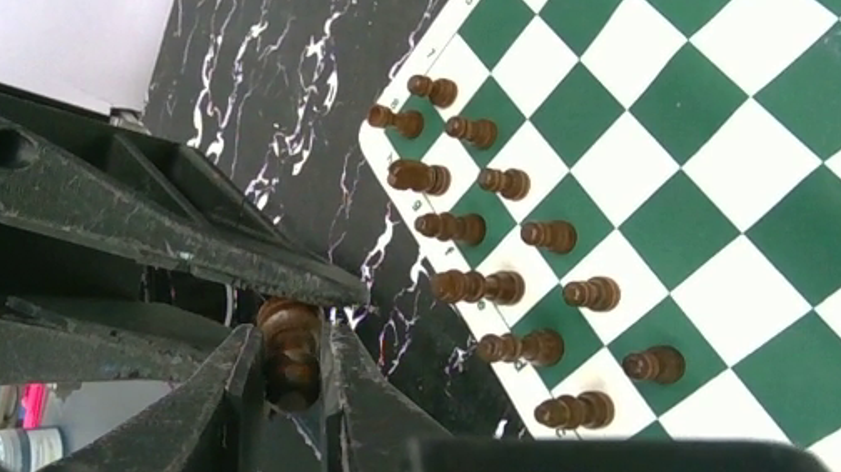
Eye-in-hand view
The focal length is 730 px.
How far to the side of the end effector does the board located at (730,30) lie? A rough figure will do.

17 centimeters to the right.

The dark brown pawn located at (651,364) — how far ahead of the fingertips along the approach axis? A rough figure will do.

6 centimeters.

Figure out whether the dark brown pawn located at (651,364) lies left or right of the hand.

Right.

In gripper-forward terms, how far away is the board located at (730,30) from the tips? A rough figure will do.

16 centimeters.

